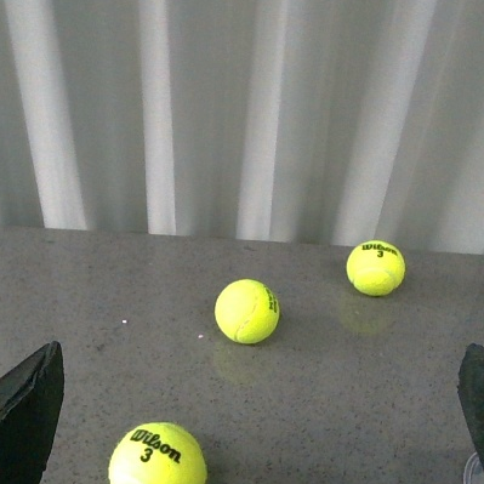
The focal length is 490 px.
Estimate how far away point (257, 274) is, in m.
0.633
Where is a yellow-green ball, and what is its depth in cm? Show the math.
Pixel: (376, 261)
Edge pixels: (347, 268), (405, 268)
Size in the image = 405 - 347 = 58 px
Physical size ~ 6.8 cm
Distance = focal length * physical size / size in the image = 490 * 6.8 / 58 = 57.4 cm
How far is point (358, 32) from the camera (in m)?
0.573
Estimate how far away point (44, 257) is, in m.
0.638
